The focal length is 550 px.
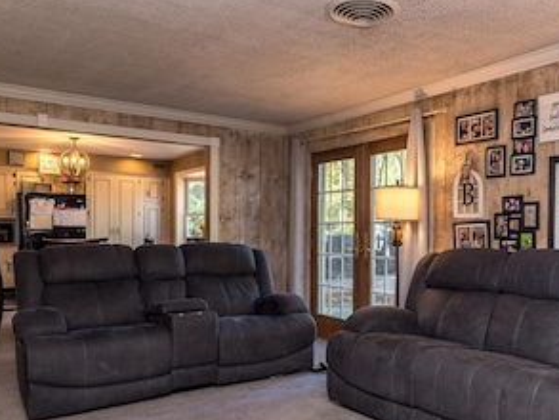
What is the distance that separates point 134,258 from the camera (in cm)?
464

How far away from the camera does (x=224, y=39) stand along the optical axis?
376cm

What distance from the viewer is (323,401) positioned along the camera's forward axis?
3.63m

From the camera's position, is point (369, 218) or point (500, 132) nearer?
point (500, 132)

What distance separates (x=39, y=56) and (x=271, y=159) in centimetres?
280

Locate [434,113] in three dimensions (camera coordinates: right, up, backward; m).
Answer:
(1.32, 0.81, -4.55)

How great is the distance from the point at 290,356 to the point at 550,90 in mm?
2757

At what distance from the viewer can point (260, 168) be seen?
649cm

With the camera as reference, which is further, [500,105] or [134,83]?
[134,83]

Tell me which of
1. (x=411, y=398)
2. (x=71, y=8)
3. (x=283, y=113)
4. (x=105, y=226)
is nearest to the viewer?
(x=411, y=398)

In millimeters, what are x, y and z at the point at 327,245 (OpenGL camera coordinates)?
(556, -394, -6050)

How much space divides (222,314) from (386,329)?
1647 mm

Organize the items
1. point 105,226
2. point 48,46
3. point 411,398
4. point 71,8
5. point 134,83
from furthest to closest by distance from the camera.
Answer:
point 105,226 → point 134,83 → point 48,46 → point 71,8 → point 411,398

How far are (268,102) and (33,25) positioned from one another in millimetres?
2210

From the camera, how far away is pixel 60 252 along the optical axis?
14.4 ft

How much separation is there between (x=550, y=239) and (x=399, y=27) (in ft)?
5.64

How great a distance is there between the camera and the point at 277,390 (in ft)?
13.0

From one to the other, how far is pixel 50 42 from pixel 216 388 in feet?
8.52

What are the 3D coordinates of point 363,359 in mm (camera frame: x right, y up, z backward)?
(519, -904, -3263)

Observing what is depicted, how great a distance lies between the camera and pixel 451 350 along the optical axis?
9.38 ft

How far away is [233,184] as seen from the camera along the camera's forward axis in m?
6.30

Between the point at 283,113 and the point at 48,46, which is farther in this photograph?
the point at 283,113

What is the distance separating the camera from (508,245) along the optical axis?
379 cm
